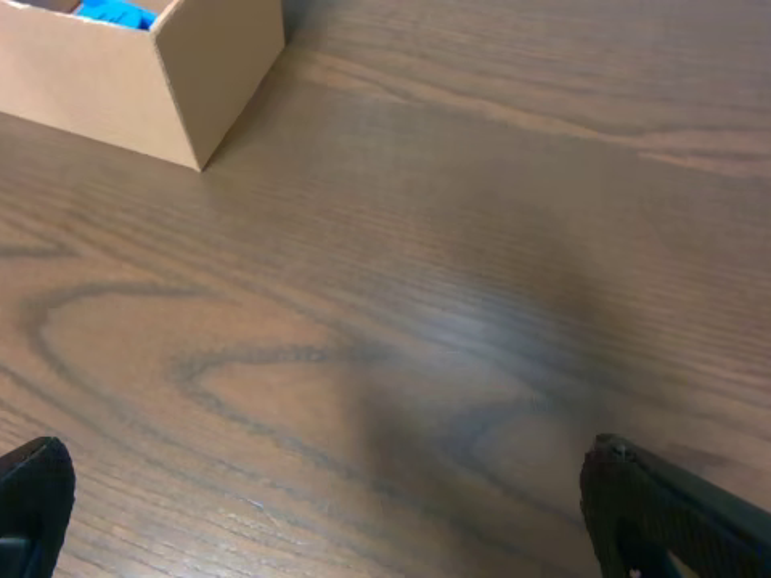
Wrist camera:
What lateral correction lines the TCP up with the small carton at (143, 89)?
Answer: Left: 0.100 m
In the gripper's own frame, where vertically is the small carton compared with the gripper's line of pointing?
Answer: Up: 0.052 m
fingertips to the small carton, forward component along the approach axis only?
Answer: 0.232 m
